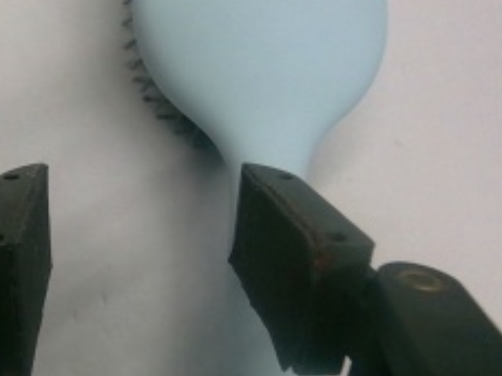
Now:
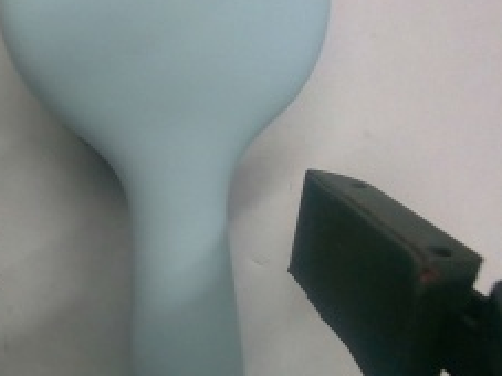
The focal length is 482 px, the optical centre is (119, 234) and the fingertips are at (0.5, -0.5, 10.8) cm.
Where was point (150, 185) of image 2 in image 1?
[249, 160]
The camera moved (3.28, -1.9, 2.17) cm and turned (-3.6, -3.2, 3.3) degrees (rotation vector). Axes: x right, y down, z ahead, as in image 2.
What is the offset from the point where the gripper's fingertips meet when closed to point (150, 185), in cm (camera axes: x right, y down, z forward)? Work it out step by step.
Match in image 1: (249, 160)
Lens distortion: small
Corrected for the turn = (249, 160) rotated by (3.6, 3.2, -3.3) degrees = (275, 119)
Parallax in x = 275 - 150 = 125 px
Pixels from centre = 275 - 119 = 156 px
Depth = (focal length × move right - pixels from centre × move ahead) / parallax = (482 × 3.28 - 156 × 2.17) / 125 = (1580.96 - 338.52) / 125 = 1242.44 / 125 = 9.9 cm
Right of the camera = (x - centre x) × depth / focal length = (150 - 119) × 9.9 / 482 = 0.6 cm
Down from the camera = (y - centre y) × depth / focal length = (185 - 234) × 9.9 / 482 = -1.0 cm
Offset = (right, down, depth) - fingertips = (0.6, -1.0, 9.9) - (0.5, -0.5, 10.8) = (0.1, -0.5, -0.9) cm
Between the fingers? yes
